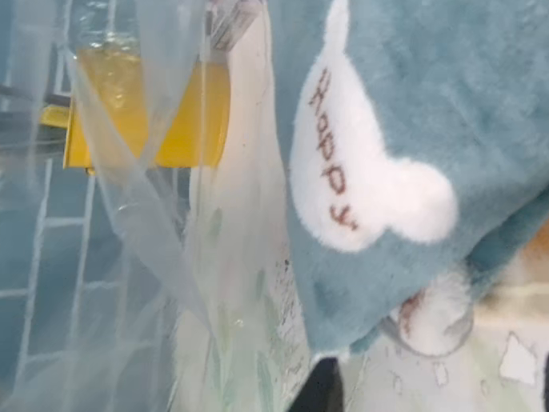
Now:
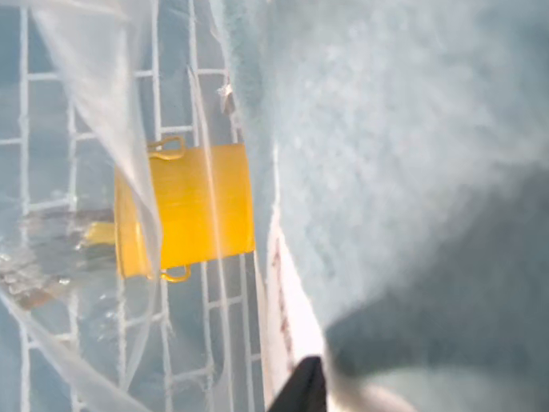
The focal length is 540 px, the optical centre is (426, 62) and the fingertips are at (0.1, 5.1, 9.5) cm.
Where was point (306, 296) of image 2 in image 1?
[367, 100]
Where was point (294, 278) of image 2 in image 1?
[355, 89]
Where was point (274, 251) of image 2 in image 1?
[318, 83]
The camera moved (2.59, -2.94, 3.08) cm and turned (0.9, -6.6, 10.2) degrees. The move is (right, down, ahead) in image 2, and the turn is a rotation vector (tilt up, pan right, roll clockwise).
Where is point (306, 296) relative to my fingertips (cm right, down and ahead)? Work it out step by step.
In image 1: (367, 100)
Lens distortion: small
Corrected for the turn = (367, 100) rotated by (-0.9, 6.6, -10.2) degrees = (437, 113)
Disparity in y = 113 - 296 = -183 px
Pixels from centre = 113 - 62 = 51 px
Depth = (focal length * move down - pixels from centre * move ahead) / disparity = (540 * (-2.94) - 51 * 3.08) / (-183) = (-1587.6 - 157.08) / (-183) = -1744.68 / (-183) = 9.5 cm
Right of the camera: about -2.1 cm
Down from the camera: about 3.9 cm
Offset = (right, down, depth) - fingertips = (-2.1, 3.9, 9.5) - (0.1, 5.1, 9.5) = (-2.2, -1.2, 0.0) cm
Would the fingertips close on that exact spot? maybe
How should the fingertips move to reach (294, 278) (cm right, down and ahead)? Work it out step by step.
In image 1: (355, 89)
Lens distortion: small
Corrected for the turn = (355, 89) rotated by (-0.9, 6.6, -10.2) degrees = (424, 104)
Disparity in y = 104 - 278 = -174 px
Pixels from centre = 104 - 62 = 42 px
Depth = (focal length * move down - pixels from centre * move ahead) / disparity = (540 * (-2.94) - 42 * 3.08) / (-174) = (-1587.6 - 129.36) / (-174) = -1716.96 / (-174) = 9.9 cm
Right of the camera: about -2.4 cm
Down from the camera: about 3.7 cm
Offset = (right, down, depth) - fingertips = (-2.4, 3.7, 9.9) - (0.1, 5.1, 9.5) = (-2.5, -1.4, 0.4) cm
Would the fingertips close on that exact spot? maybe
